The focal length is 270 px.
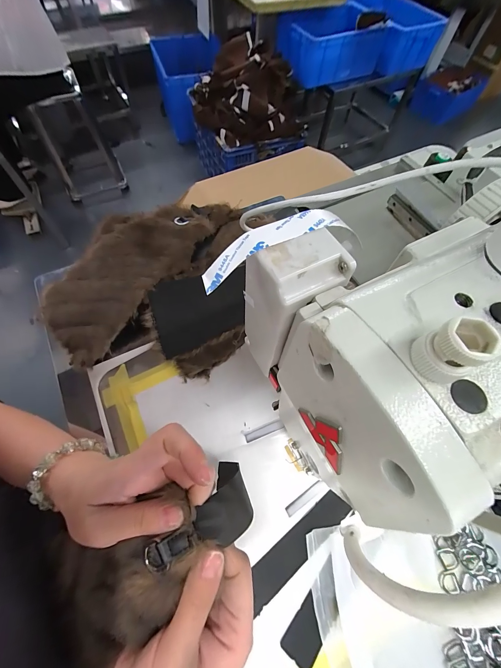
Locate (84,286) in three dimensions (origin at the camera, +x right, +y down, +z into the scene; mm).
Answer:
(-223, -63, 368)

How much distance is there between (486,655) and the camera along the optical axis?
0.253m

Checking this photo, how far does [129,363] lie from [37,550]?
0.660 feet

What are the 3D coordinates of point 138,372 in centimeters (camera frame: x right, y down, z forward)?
(-15.0, 5.1, 36.7)

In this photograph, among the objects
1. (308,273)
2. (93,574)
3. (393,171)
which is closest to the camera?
(308,273)

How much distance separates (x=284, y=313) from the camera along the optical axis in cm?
15.3

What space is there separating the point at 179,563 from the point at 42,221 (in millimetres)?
1947

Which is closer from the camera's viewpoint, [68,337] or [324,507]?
[324,507]

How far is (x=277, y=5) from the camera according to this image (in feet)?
4.889

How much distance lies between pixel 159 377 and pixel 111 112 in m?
2.530

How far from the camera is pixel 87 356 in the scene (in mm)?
362

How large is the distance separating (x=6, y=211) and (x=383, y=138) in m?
2.493

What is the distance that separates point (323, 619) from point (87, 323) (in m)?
0.414

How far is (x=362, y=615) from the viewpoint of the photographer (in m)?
0.263

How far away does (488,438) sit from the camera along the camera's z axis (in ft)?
0.323

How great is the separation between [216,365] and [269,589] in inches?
9.46

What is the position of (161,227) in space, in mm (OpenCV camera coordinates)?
(-127, -154, 395)

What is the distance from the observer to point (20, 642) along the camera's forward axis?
20.3 centimetres

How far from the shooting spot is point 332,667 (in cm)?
24.9

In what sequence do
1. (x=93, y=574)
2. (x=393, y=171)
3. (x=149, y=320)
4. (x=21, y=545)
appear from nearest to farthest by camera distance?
(x=21, y=545)
(x=93, y=574)
(x=149, y=320)
(x=393, y=171)

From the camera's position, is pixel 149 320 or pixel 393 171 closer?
pixel 149 320

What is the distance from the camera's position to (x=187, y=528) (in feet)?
0.551

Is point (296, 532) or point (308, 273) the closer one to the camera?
point (308, 273)
